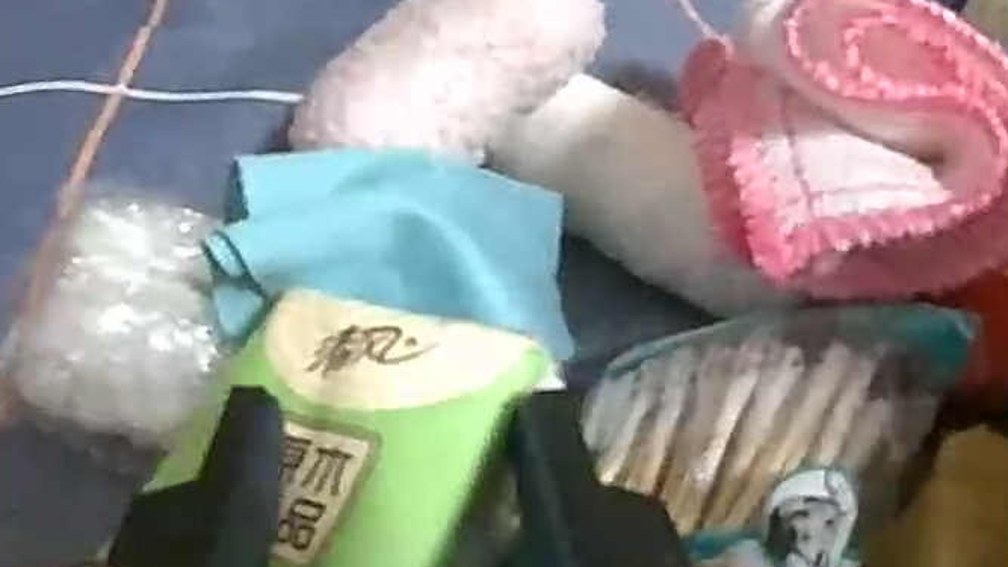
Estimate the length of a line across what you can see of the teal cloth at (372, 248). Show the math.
True size ~ 6.4 cm
Edge pixels: (212, 236), (559, 264)
Size in the image = sqrt((559 - 212)**2 + (264 - 236)**2) = 348 px
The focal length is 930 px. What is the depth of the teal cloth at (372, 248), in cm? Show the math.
Depth = focal length * true size / size in the image = 930 * 6.4 / 348 = 17.1 cm
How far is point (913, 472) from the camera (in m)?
0.119
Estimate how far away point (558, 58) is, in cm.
18.3
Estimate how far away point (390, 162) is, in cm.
16.4
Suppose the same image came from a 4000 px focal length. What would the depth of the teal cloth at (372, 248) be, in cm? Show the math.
Depth = focal length * true size / size in the image = 4000 * 6.4 / 348 = 73.6 cm
